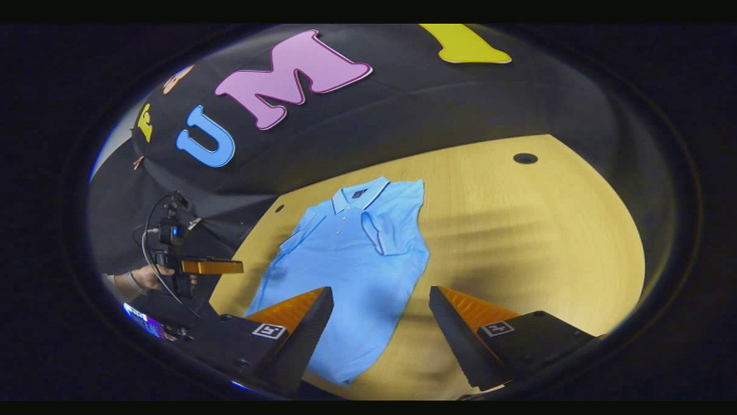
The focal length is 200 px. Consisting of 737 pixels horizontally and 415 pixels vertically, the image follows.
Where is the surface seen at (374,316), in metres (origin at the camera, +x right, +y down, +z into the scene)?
(0.006, 0.177, 0.241)

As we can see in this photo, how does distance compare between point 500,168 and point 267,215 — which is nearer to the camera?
point 500,168

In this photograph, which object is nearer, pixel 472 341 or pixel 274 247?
pixel 472 341

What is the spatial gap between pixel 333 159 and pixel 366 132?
16.9 cm

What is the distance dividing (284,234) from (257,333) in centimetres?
57.1

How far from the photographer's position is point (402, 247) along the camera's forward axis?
0.31 meters

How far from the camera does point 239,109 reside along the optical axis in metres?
0.41

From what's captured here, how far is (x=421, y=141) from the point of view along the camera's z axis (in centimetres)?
51.6

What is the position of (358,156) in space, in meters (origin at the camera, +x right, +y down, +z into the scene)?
(-0.032, -0.183, 0.603)

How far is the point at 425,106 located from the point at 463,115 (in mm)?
102

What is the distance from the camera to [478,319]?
7.7cm

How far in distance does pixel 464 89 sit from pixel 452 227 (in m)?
0.36

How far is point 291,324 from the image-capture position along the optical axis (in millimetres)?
81

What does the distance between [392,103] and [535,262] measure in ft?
1.53

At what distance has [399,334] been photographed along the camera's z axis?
0.21 m

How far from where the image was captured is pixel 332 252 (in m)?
0.40

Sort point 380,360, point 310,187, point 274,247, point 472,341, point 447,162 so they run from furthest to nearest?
point 310,187 → point 274,247 → point 447,162 → point 380,360 → point 472,341

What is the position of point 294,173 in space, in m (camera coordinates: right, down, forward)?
(-0.281, -0.145, 0.699)

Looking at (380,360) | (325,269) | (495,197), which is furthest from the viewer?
(325,269)

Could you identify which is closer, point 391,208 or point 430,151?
point 391,208

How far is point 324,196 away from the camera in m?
0.64

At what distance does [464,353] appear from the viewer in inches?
2.44

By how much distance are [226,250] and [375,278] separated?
0.93m
